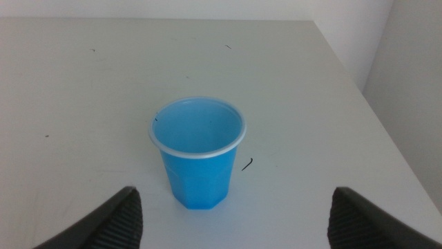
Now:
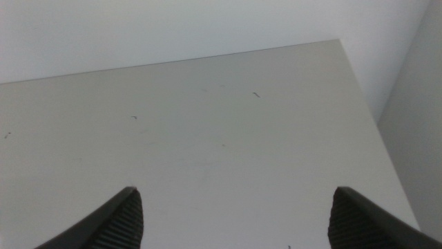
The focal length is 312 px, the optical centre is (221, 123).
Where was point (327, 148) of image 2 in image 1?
[295, 87]
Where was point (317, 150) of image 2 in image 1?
[285, 88]
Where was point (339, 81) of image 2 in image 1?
[311, 45]
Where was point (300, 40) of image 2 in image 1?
[275, 13]
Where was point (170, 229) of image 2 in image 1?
[106, 136]
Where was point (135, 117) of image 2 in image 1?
[92, 50]
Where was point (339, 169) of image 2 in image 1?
[307, 103]
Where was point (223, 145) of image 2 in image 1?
[184, 77]
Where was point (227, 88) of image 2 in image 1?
[197, 39]
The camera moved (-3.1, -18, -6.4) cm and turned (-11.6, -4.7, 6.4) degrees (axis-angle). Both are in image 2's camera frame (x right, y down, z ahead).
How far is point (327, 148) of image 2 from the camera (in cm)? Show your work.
Match in image 1: (295, 87)
Lens distortion: small
With the camera's turn undone = (295, 87) rotated by (11.6, 4.7, -6.4) degrees = (318, 9)
Parallax in y = 9 − 148 = -139 px
Pixels from centre = 9 − 123 = -114 px
Depth = (focal length × move down − pixels from centre × move ahead) ÷ parallax = (312 × (-18) − (-114) × (-6.4)) ÷ (-139) = (-5616 − 729.6) ÷ (-139) = -6345.6 ÷ (-139) = 45.7 cm
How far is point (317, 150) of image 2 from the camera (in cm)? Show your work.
Match in image 1: (285, 88)
Lens distortion: small
With the camera's turn undone = (285, 88) rotated by (11.6, 4.7, -6.4) degrees = (308, 11)
Parallax in y = 11 − 150 = -139 px
Pixels from centre = 11 − 123 = -112 px
Depth = (focal length × move down − pixels from centre × move ahead) ÷ parallax = (312 × (-18) − (-112) × (-6.4)) ÷ (-139) = (-5616 − 716.8) ÷ (-139) = -6332.8 ÷ (-139) = 45.6 cm
